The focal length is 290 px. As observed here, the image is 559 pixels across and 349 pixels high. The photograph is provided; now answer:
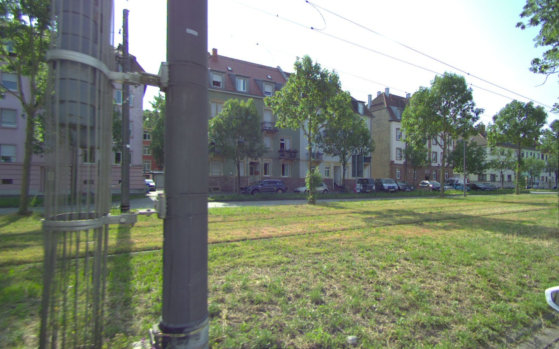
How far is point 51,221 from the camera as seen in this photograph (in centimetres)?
848

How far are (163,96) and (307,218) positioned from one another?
783 cm

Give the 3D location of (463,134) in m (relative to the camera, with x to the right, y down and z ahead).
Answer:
(14.67, -3.30, 23.10)

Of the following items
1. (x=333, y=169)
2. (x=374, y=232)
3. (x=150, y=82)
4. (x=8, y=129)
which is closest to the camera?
(x=150, y=82)

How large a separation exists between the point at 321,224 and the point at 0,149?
3133cm

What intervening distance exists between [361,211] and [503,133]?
2637 centimetres

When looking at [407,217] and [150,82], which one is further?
[407,217]

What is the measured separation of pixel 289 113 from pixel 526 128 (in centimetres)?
2570

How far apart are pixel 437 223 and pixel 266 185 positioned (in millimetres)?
21807

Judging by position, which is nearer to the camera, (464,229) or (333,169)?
(464,229)

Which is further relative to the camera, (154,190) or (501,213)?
(501,213)

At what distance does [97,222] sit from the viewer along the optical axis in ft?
26.7

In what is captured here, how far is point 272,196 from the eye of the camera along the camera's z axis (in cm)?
2587

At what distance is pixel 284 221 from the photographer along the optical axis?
346 inches

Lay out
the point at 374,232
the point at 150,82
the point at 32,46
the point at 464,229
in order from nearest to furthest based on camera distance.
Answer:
1. the point at 32,46
2. the point at 150,82
3. the point at 374,232
4. the point at 464,229

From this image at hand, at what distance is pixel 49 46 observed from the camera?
5.14 feet

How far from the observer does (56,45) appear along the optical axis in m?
1.58

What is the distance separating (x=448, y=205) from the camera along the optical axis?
556 inches

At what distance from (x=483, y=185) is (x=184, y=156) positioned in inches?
2153

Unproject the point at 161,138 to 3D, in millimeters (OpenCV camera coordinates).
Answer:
(-831, -254, 1977)

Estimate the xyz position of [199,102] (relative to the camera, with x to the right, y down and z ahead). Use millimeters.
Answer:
(-587, -508, 2043)

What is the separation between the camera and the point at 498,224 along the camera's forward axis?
27.0 ft

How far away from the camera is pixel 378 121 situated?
5359cm
